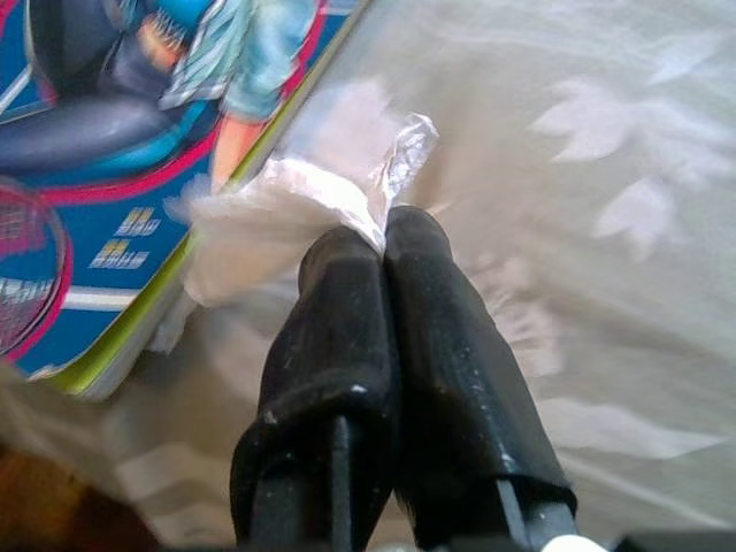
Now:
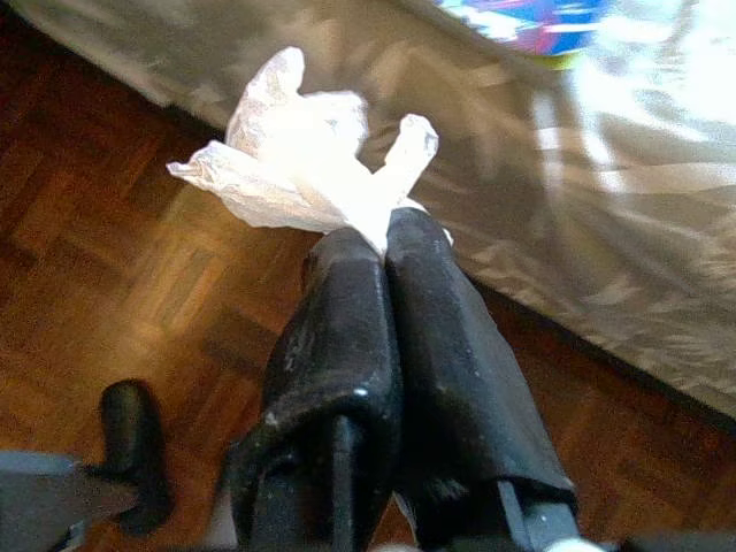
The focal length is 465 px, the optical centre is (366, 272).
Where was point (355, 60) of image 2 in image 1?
out of view
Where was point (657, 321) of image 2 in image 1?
out of view
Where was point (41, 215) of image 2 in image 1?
out of view
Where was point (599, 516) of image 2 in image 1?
out of view
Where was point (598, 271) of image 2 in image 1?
out of view
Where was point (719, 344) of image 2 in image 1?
out of view
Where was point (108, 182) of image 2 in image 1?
out of view
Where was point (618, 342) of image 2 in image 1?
out of view
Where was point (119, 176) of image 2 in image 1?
out of view
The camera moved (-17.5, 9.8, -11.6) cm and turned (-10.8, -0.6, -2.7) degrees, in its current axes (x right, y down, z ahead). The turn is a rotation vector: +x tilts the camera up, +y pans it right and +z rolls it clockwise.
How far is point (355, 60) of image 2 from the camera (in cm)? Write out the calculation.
Match in image 1: out of view, so can't triangulate
Depth ~ 26.8 cm
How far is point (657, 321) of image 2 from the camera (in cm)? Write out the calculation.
Match in image 1: out of view, so can't triangulate
Depth ~ 35.9 cm
